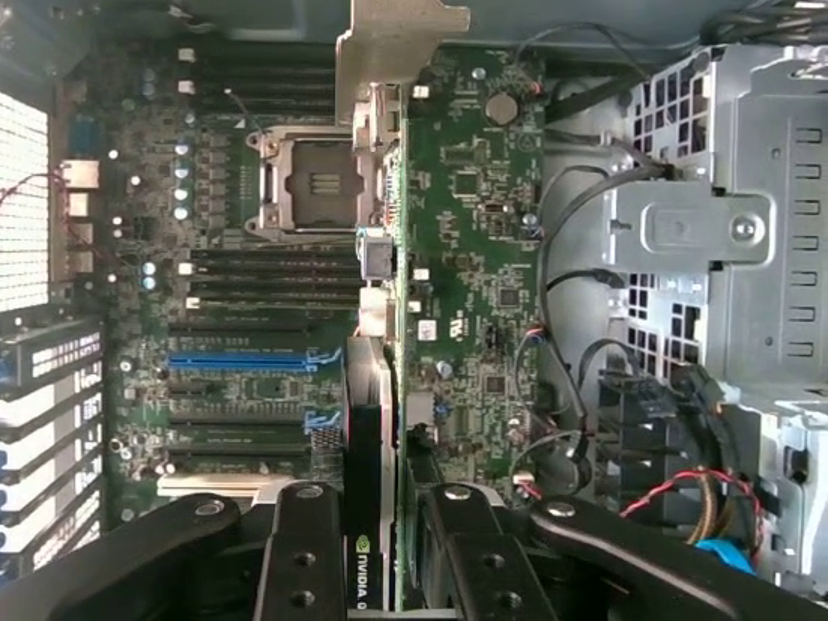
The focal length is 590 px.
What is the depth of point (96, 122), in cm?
38.2
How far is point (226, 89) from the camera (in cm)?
38.0
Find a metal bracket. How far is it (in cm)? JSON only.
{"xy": [663, 226], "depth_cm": 30.9}
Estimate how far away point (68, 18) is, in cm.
30.8
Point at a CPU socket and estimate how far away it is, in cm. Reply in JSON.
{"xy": [319, 185], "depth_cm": 38.3}
